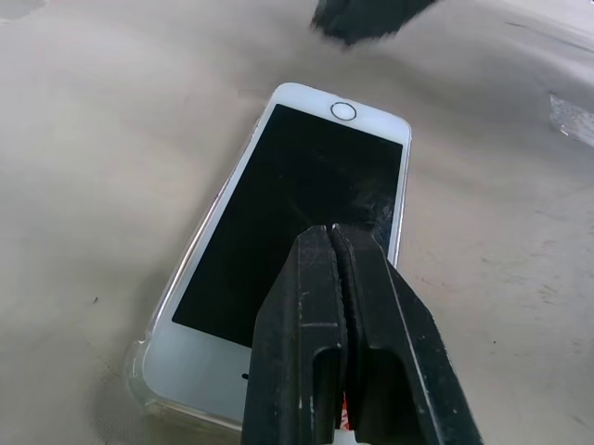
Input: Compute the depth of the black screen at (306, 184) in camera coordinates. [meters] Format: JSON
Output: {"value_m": 0.122}
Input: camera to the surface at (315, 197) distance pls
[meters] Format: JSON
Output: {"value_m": 0.120}
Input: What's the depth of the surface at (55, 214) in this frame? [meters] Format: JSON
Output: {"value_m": 0.106}
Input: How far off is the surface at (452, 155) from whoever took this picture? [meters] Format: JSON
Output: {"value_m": 0.156}
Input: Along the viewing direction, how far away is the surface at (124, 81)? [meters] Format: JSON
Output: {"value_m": 0.142}
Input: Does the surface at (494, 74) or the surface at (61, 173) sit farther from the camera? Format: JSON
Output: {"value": "surface at (494, 74)"}
